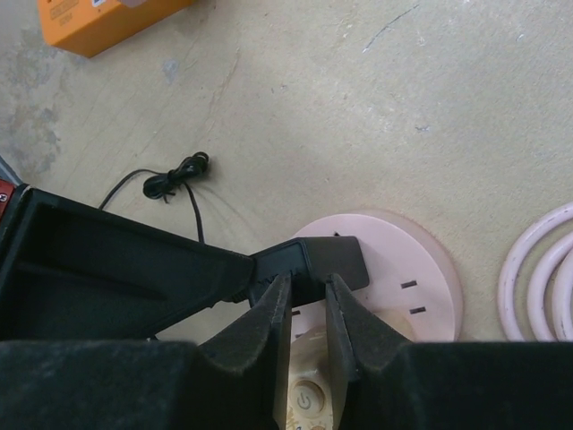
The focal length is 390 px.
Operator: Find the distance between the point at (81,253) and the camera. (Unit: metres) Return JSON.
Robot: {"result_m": 0.138}
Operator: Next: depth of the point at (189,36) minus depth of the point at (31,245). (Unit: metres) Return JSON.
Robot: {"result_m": 0.151}
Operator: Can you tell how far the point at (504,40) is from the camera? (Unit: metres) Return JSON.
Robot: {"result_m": 0.177}
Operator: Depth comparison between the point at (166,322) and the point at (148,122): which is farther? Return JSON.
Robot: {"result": "point at (148,122)"}
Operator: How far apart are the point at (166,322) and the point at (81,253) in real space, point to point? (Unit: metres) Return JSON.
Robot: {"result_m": 0.038}
